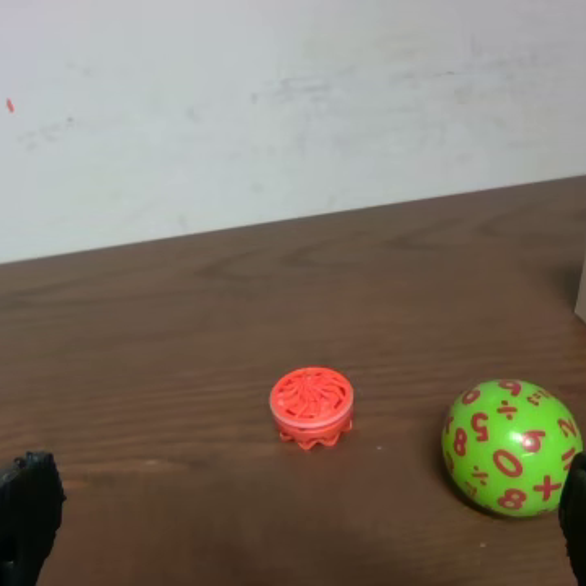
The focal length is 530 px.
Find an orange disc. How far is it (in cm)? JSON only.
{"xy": [310, 397], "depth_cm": 32.2}
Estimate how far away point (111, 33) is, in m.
0.494
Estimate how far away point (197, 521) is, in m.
0.284
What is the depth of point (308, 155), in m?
0.575
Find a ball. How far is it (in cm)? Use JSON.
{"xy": [513, 441], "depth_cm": 23.5}
